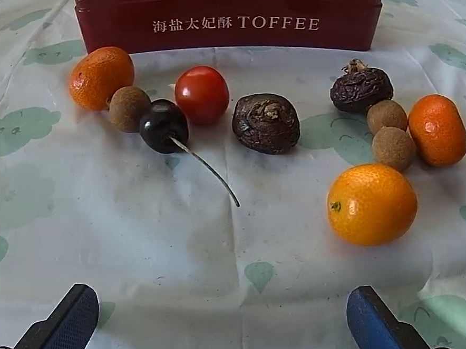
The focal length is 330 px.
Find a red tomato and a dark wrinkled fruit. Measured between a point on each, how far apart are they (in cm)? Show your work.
Red tomato: pixel (201, 90), depth ≈ 16.0 cm
Dark wrinkled fruit: pixel (265, 123), depth ≈ 15.4 cm
Offset across the image ≈ 3.7 cm
Depth offset = 16.0 - 15.4 = 0.6 cm
Total distance = √(offset across the image² + depth offset²) = √(3.7² + 0.6²) = 3.7 cm
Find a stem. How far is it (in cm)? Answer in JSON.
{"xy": [174, 140], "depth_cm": 15.3}
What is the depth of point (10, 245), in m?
0.14
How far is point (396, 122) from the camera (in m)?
0.16
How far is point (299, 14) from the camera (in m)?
0.20
